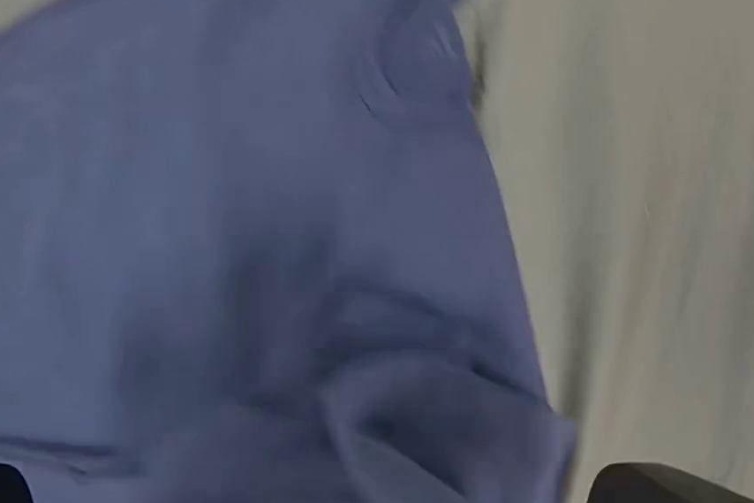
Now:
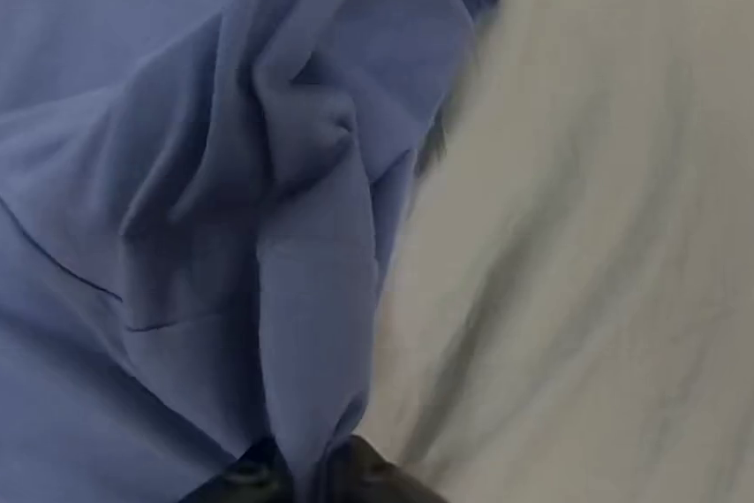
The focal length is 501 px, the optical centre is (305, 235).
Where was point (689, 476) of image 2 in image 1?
[724, 248]
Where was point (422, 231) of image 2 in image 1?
[504, 136]
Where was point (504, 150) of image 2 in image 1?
[540, 86]
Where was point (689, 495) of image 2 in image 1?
[729, 260]
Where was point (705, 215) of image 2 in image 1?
[682, 96]
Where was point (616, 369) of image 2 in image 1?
[647, 189]
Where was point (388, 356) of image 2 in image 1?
[505, 204]
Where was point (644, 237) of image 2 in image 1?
[643, 115]
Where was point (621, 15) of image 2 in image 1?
out of view
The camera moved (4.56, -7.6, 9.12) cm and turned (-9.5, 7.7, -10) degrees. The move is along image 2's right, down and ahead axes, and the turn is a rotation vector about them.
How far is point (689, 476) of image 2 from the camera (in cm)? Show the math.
In image 1: (724, 248)
Lens distortion: too large to triangulate
Depth by eye ~ 12.5 cm
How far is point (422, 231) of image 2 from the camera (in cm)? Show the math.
In image 1: (504, 136)
Lens distortion: too large to triangulate
Depth by eye ~ 16.1 cm
